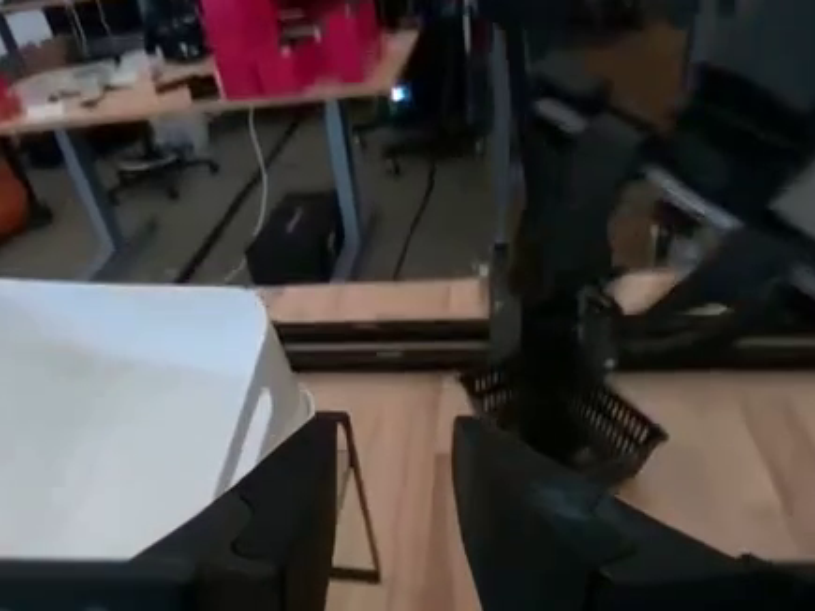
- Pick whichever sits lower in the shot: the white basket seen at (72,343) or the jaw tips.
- The jaw tips are lower in the shot.
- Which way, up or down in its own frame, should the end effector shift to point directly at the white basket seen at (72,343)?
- In the gripper's own frame, the vertical direction toward the white basket seen at (72,343) is down.
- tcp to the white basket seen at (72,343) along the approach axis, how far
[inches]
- To be level with the white basket seen at (72,343), the gripper must still advance 9.8 inches.
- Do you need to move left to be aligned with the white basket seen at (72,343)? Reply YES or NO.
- YES
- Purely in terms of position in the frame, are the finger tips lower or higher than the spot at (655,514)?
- The finger tips are higher in the frame.
